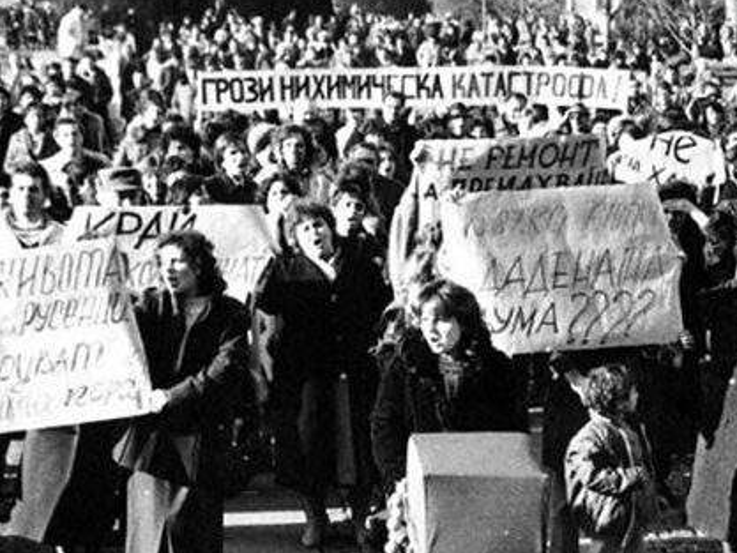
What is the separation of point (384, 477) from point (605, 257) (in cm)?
185

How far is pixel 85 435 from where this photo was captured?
938 centimetres

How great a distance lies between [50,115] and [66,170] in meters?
3.11

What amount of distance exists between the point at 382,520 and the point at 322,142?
9311mm

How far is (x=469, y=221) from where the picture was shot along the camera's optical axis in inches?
368

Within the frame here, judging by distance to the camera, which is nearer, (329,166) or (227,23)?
(329,166)

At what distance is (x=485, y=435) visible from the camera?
24.3ft

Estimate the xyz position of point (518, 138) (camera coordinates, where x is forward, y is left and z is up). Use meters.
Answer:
(12.09, -0.87, 0.80)

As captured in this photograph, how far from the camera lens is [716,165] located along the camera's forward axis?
13.8 metres

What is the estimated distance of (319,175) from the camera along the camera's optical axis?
13.5 m

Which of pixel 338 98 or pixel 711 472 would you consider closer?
pixel 711 472

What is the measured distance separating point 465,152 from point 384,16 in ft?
137

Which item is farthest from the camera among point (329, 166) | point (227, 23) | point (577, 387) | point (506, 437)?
point (227, 23)

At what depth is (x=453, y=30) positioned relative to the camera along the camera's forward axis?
41955 millimetres

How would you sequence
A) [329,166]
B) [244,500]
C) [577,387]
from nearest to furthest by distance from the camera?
1. [577,387]
2. [244,500]
3. [329,166]

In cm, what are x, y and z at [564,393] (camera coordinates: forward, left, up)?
(914, -86, -51)

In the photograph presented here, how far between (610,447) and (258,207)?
327 cm

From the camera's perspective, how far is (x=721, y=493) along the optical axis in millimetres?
8974

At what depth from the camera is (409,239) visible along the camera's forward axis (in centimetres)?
1187

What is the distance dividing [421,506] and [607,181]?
221 inches

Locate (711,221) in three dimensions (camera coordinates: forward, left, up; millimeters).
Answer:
(10550, -1741, 278)

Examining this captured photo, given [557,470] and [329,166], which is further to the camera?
[329,166]

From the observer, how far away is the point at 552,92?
1571cm
